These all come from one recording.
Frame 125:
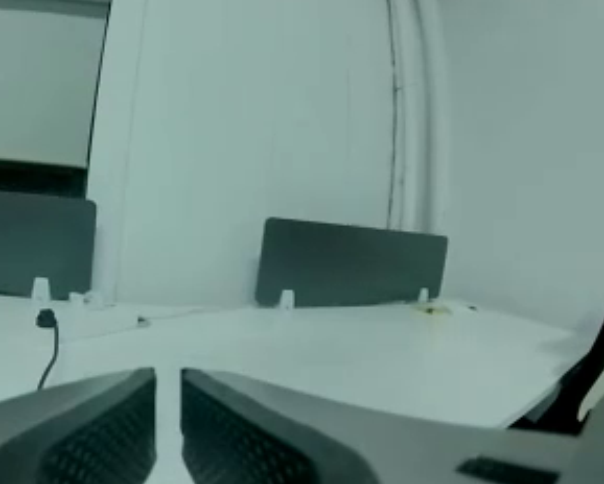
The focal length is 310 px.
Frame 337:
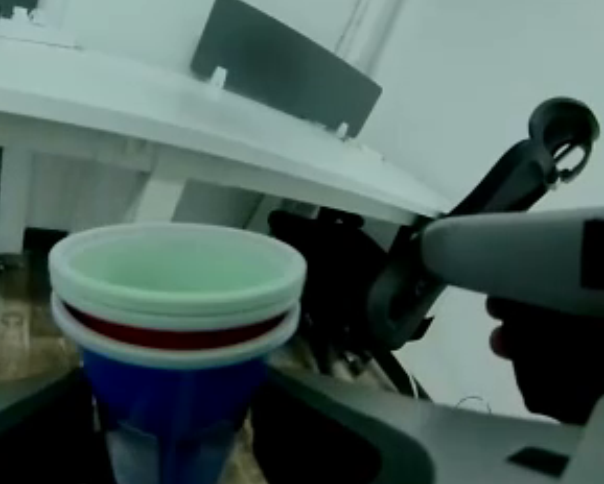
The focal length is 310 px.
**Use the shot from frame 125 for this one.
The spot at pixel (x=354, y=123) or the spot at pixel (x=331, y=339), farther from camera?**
When the spot at pixel (x=354, y=123) and the spot at pixel (x=331, y=339) are compared by camera distance, the farther is the spot at pixel (x=354, y=123).

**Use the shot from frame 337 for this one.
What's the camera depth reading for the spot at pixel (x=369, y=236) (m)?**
The camera sees the spot at pixel (x=369, y=236) at a depth of 1.407m.

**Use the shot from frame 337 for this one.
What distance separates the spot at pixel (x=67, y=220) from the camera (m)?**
In camera coordinates, the spot at pixel (x=67, y=220) has a depth of 0.865m.

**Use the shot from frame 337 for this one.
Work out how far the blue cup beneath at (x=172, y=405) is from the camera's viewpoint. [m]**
The blue cup beneath at (x=172, y=405) sits 0.066m from the camera.

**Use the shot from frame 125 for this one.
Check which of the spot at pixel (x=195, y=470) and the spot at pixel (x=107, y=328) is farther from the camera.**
Comparing the spot at pixel (x=107, y=328) and the spot at pixel (x=195, y=470), the more distant object is the spot at pixel (x=107, y=328).

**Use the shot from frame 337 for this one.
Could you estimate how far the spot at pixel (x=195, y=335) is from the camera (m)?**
From the look of it, the spot at pixel (x=195, y=335) is 0.059m from the camera.

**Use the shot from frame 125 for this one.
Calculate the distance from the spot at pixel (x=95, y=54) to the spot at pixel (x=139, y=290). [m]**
A straight line from the spot at pixel (x=95, y=54) to the spot at pixel (x=139, y=290) would be 0.766m long.

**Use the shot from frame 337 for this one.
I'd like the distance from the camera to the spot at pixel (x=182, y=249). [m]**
The distance from the camera to the spot at pixel (x=182, y=249) comes out to 0.095m.

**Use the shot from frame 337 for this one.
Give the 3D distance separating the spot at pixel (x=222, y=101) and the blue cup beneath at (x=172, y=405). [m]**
The vector from the spot at pixel (x=222, y=101) to the blue cup beneath at (x=172, y=405) has a length of 0.641m.

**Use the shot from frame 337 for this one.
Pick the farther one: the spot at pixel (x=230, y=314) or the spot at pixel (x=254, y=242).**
Measured from the camera, the farther of the spot at pixel (x=230, y=314) and the spot at pixel (x=254, y=242) is the spot at pixel (x=254, y=242).

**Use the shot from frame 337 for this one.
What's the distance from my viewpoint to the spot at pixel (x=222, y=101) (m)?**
From the lens, the spot at pixel (x=222, y=101) is about 0.602m away.

